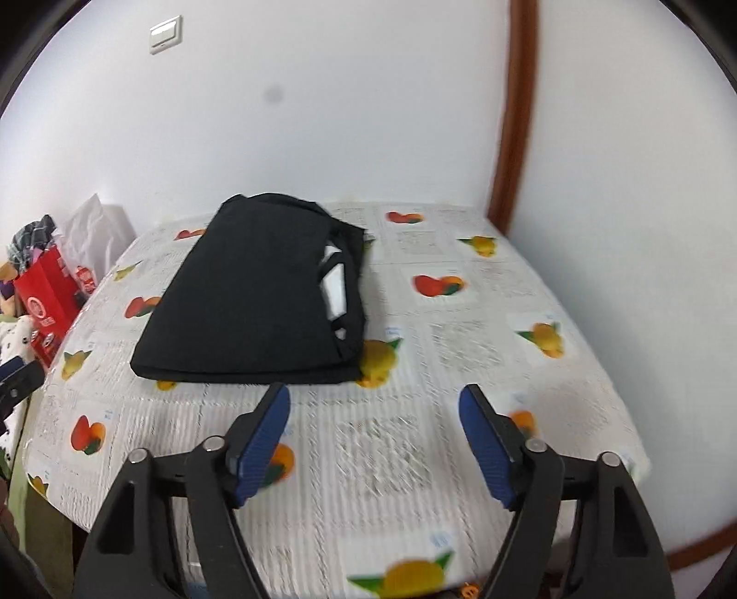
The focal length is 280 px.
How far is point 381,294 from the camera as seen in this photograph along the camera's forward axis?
39.0cm

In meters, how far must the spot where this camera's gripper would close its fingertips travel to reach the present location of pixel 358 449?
0.13

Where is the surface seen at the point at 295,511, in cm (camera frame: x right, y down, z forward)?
(-6.4, 16.3, 18.4)

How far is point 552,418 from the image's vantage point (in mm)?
256

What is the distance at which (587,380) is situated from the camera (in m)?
0.29

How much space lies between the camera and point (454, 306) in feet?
1.24

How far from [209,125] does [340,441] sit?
660mm

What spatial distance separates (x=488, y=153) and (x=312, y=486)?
0.74 m

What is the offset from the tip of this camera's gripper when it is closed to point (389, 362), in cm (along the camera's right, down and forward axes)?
(1.5, 1.9, 17.4)

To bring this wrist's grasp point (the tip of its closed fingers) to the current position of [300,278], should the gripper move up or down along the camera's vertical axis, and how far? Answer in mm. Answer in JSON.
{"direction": "up", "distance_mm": 72}

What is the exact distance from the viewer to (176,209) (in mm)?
565

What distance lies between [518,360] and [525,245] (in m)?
0.40

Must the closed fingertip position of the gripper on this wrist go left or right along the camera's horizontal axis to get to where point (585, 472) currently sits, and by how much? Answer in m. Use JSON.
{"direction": "right", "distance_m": 0.064}

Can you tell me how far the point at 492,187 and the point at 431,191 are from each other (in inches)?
6.51

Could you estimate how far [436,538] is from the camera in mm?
170

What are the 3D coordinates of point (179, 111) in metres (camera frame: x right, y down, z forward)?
(-0.437, -0.446, 0.407)

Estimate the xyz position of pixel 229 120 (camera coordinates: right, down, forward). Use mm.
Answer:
(-316, -413, 460)

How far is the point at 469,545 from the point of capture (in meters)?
0.16

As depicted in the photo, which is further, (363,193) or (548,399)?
(363,193)

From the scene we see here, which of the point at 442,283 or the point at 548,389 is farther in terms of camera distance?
the point at 442,283

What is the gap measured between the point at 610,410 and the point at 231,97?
84.9cm

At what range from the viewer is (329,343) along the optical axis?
0.26m

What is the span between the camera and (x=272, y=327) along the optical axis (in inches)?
10.62

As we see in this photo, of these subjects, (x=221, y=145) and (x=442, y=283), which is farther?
(x=221, y=145)

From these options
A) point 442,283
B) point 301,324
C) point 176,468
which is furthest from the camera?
point 442,283

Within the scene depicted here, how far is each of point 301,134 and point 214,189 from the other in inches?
9.64

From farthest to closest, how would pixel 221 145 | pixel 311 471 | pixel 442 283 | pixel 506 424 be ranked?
pixel 221 145 > pixel 442 283 > pixel 311 471 > pixel 506 424
